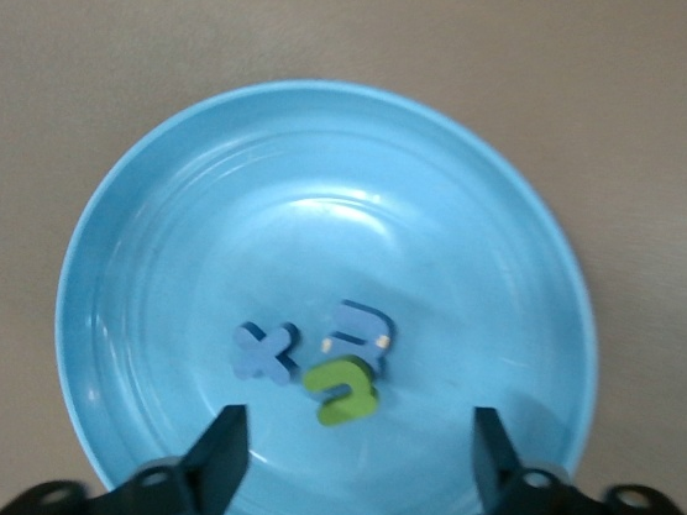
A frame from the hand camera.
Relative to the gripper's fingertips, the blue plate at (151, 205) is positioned eight centimetres to the left, eight centimetres up and two centimetres forward.
